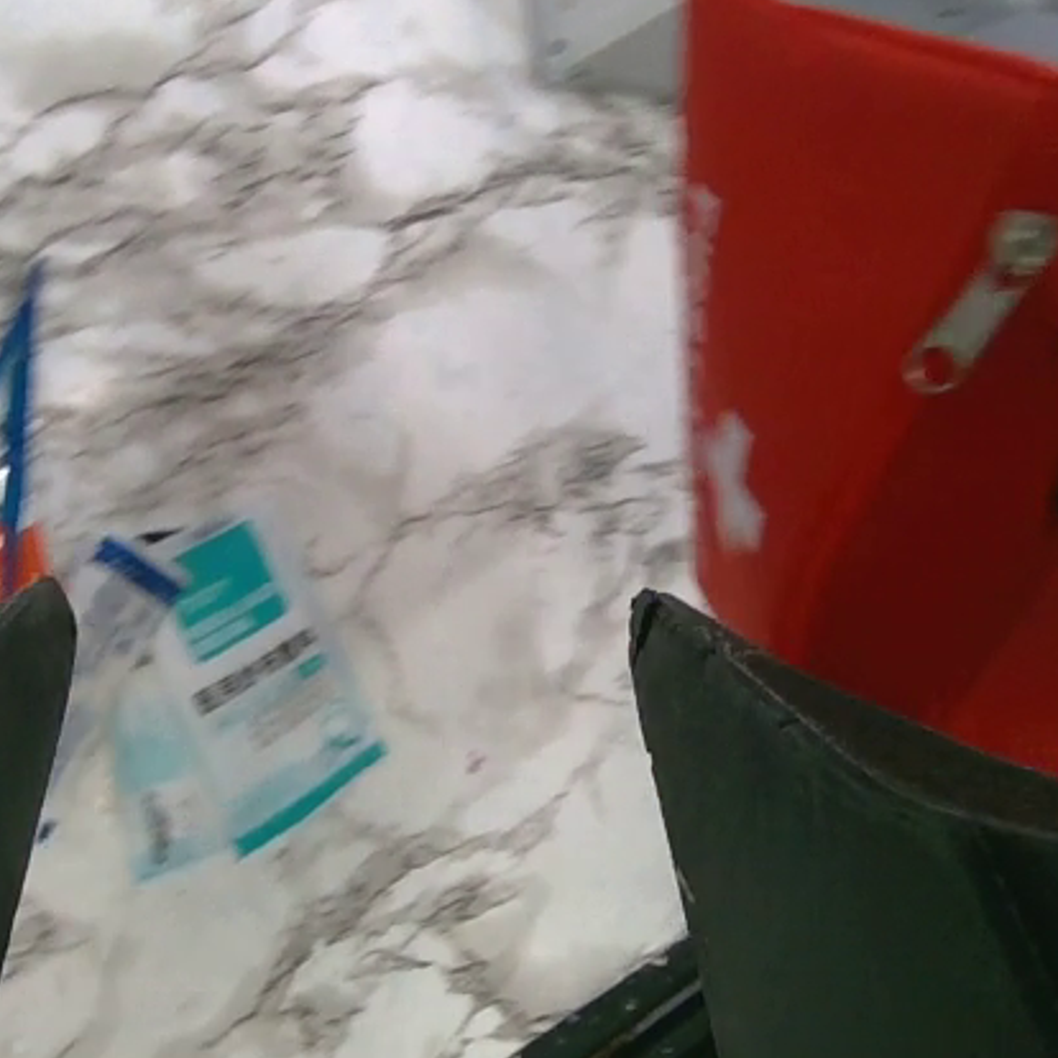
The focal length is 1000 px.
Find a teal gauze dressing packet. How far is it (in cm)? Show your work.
Position in the image: (259, 678)
Edges: (194, 525), (314, 810)
Span in the image = √((314 − 194)² + (810 − 525)²) = 309 px
Actual span ≈ 9.7 cm
Depth = focal length × actual span ÷ span in the image = 1000 × 9.7 ÷ 309 = 31.4 cm
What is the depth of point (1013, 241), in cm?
16.8
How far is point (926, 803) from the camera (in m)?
0.072
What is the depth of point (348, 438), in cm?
33.9
